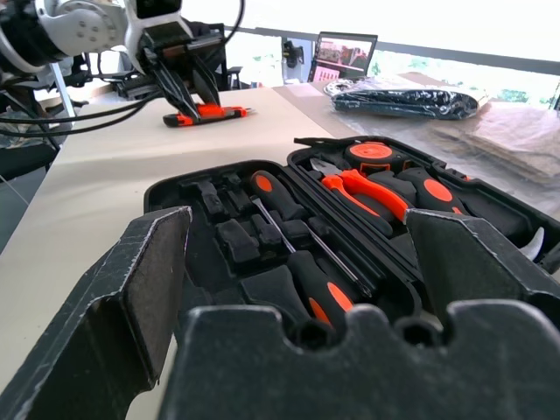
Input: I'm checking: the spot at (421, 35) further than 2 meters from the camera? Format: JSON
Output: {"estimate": false}
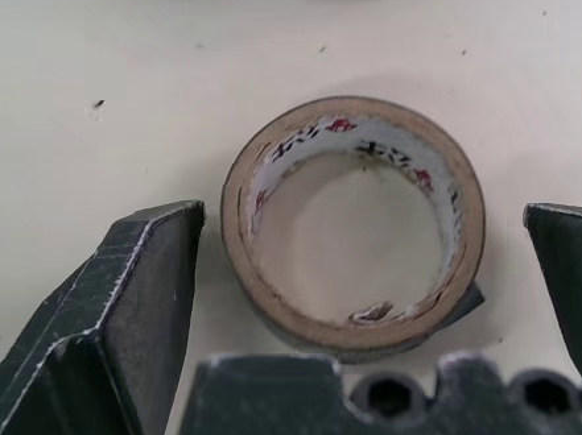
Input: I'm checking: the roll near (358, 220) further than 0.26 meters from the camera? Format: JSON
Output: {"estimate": false}
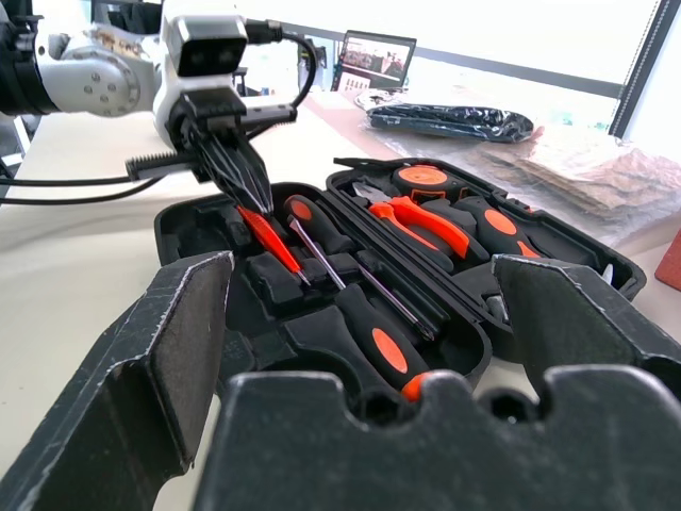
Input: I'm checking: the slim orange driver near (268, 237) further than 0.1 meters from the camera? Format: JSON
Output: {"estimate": true}
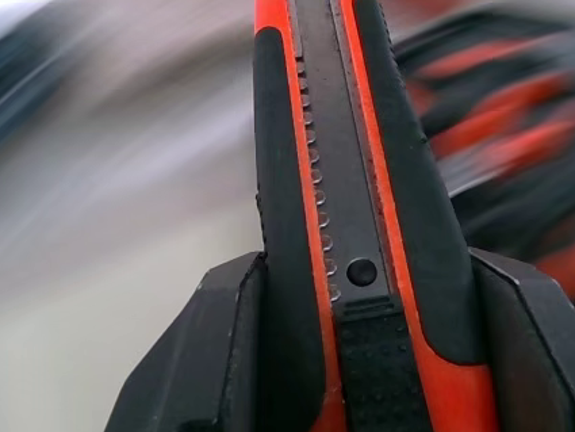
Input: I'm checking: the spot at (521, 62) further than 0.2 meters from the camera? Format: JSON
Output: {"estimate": true}
